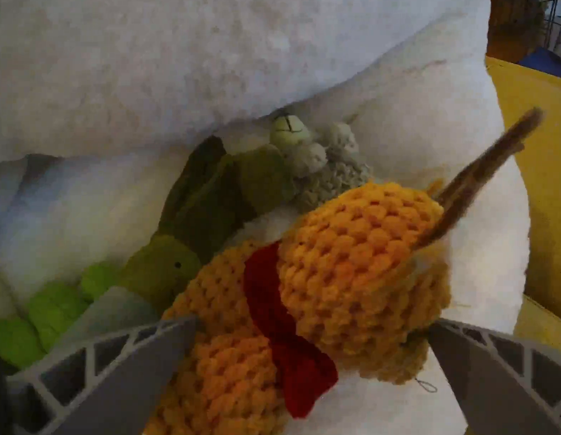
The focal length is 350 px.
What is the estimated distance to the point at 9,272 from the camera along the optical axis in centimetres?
23.6

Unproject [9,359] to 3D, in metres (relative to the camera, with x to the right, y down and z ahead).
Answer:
(-0.167, 0.085, 0.189)

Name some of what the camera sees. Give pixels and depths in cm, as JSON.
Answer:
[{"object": "grey lumpy plush", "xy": [320, 166], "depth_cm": 20.8}, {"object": "leek", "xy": [208, 191], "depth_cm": 19.8}, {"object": "lime-green cactus", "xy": [50, 314], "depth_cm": 21.8}, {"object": "red scarf", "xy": [287, 349], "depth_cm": 11.1}, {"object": "reindeer", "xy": [296, 305], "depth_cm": 10.5}]

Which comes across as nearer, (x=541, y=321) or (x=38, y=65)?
(x=38, y=65)

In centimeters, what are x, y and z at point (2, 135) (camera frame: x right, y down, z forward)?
(-10.9, -3.3, 12.5)

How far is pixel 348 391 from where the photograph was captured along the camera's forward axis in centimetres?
14.8

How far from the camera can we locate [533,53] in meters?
2.528

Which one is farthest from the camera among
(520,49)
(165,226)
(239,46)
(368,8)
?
(520,49)

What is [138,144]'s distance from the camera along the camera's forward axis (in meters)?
0.186

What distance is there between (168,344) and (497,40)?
12.571 ft

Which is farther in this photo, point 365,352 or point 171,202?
point 171,202

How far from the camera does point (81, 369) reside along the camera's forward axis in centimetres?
7.6

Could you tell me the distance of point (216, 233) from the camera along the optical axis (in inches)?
7.65

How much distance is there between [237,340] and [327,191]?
115 mm

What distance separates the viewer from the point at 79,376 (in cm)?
7.5

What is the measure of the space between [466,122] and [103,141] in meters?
0.236

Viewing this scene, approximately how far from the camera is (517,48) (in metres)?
2.734

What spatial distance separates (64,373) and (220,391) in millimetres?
49
